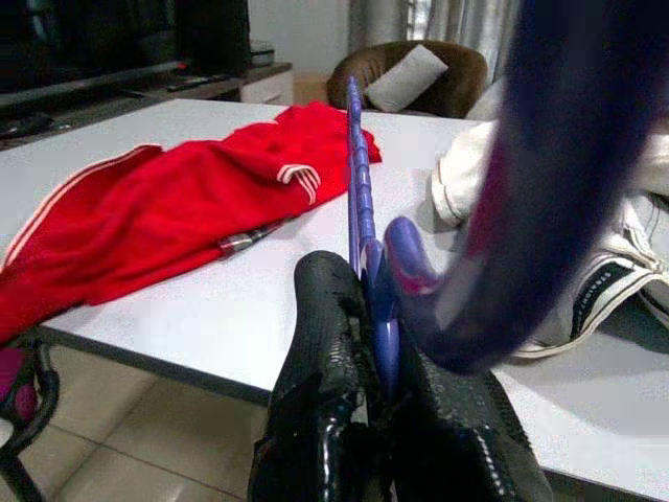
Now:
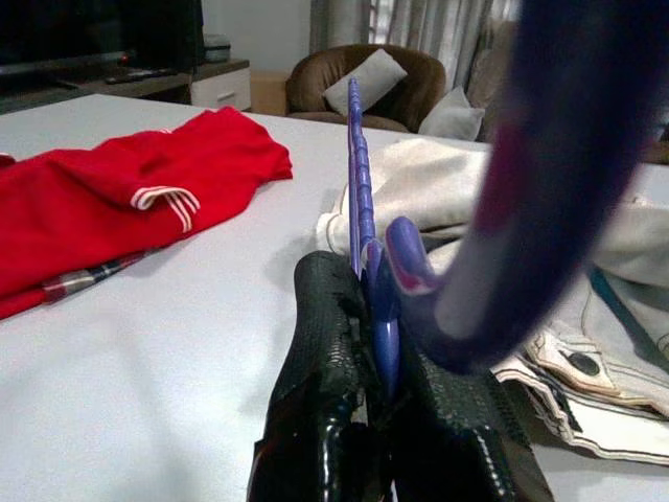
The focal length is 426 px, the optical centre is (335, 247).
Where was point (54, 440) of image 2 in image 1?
[274, 346]
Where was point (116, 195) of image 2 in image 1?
[265, 171]
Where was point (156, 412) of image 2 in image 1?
hidden
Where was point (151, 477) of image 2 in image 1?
hidden
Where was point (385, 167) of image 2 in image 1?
[471, 146]
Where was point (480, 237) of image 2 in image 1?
on the gripper
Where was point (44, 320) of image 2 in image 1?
[226, 270]
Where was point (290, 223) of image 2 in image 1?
[392, 197]
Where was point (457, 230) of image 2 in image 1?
hidden
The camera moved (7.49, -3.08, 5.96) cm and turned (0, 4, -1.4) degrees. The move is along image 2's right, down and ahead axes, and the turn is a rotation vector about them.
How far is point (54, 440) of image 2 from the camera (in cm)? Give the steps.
In image 1: (274, 346)
Lens distortion: small
Corrected for the turn = (274, 346) rotated by (0, -4, 1.4) degrees = (241, 345)
Shift in x = 241 - 54 = 187 px
Pixels from centre = 241 - 335 = -94 px
Depth = (focal length * move right - pixels from centre * move ahead) / shift = (426 * 7.49 - (-94) * 5.96) / 187 = (3190.74 - (-560.24)) / 187 = 3750.98 / 187 = 20.1 cm
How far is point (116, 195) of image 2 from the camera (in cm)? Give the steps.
In image 1: (265, 171)
Lens distortion: small
Corrected for the turn = (265, 171) rotated by (0, -4, 1.4) degrees = (236, 168)
Shift in x = 236 - 116 = 120 px
Pixels from centre = 236 - 335 = -99 px
Depth = (focal length * move right - pixels from centre * move ahead) / shift = (426 * 7.49 - (-99) * 5.96) / 120 = (3190.74 - (-590.04)) / 120 = 3780.78 / 120 = 31.5 cm
